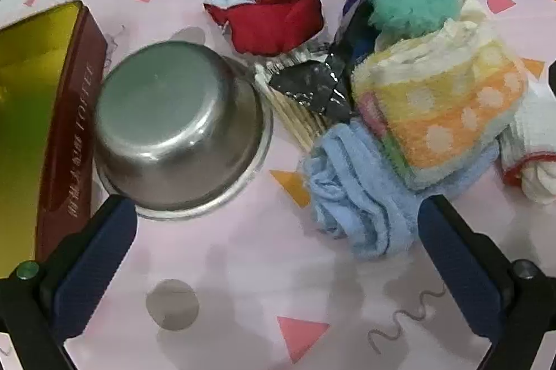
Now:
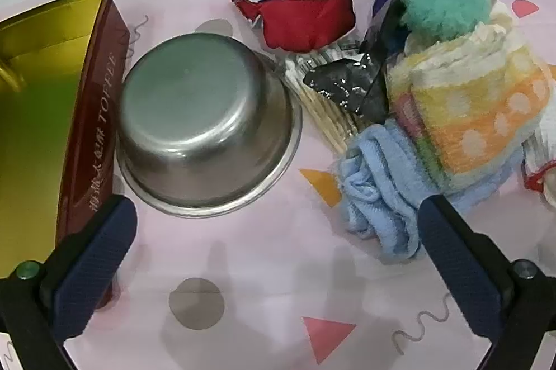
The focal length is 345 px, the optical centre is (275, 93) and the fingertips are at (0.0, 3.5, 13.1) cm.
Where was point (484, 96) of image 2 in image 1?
[449, 91]
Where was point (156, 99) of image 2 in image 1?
[130, 105]
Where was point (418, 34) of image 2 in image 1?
[388, 34]
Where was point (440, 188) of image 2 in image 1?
[407, 184]
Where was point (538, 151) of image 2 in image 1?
[515, 144]
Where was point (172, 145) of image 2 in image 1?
[145, 150]
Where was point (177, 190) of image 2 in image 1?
[151, 194]
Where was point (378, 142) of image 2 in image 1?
[341, 141]
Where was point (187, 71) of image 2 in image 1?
[157, 77]
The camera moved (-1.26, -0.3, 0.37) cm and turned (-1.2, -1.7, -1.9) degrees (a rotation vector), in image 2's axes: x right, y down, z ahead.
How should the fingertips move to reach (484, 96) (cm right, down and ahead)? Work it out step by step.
Same point in image 1: (449, 91)
Lens distortion: too large to triangulate
Estimated depth ≈ 14.3 cm
Right of the camera ≈ 10.0 cm
Down from the camera ≈ 0.1 cm
From the fingertips = (right, down, depth) − fingertips = (10.0, 0.1, 14.3) − (0.0, 3.5, 13.1) = (10.0, -3.4, 1.2) cm
Is that point where the fingertips would close? no
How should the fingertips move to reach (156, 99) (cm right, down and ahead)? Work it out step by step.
Same point in image 1: (130, 105)
Lens distortion: too large to triangulate
Estimated depth ≈ 18.7 cm
Right of the camera ≈ -6.7 cm
Down from the camera ≈ 0.3 cm
From the fingertips = (right, down, depth) − fingertips = (-6.7, 0.3, 18.7) − (0.0, 3.5, 13.1) = (-6.7, -3.2, 5.6) cm
Is that point where the fingertips would close? no
